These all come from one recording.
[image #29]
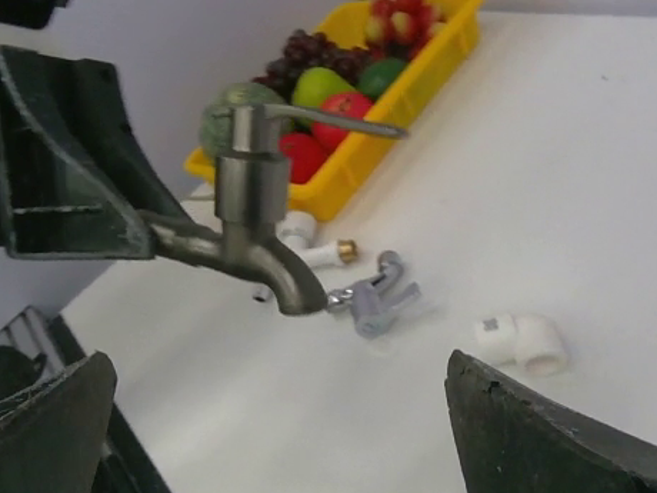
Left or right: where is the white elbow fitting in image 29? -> right
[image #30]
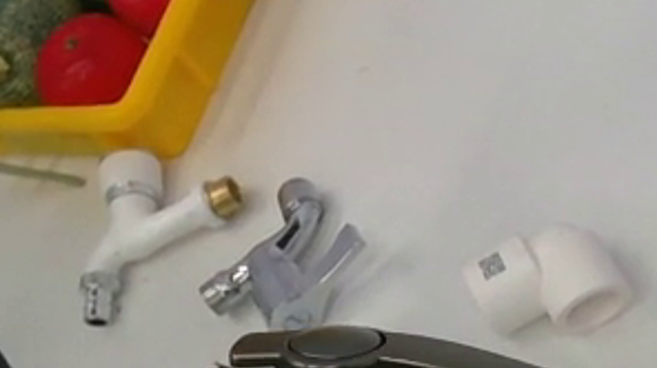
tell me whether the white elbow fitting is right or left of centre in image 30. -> right
